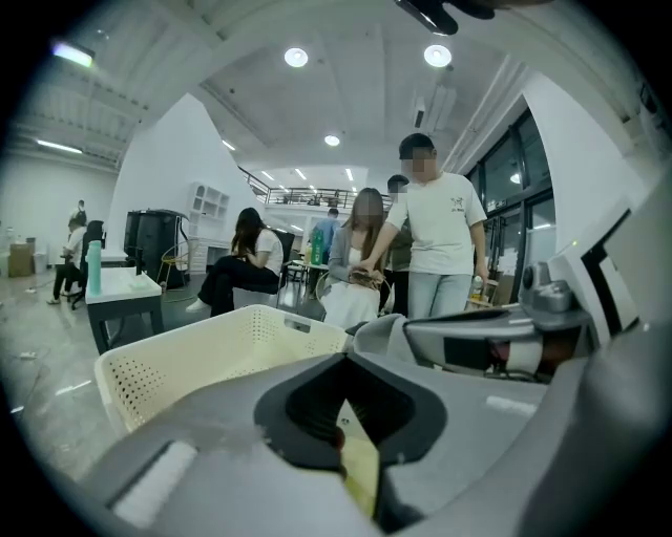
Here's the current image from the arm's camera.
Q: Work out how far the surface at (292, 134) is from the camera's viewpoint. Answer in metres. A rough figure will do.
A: roughly 4.43 metres
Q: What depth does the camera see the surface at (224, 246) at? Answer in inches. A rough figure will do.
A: roughly 127 inches
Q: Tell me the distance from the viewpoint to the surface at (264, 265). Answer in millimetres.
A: roughly 1317 millimetres
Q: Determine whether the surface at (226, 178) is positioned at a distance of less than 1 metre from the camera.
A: no
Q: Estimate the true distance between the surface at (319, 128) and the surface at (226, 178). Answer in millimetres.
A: roughly 3494 millimetres
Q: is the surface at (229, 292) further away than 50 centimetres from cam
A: yes
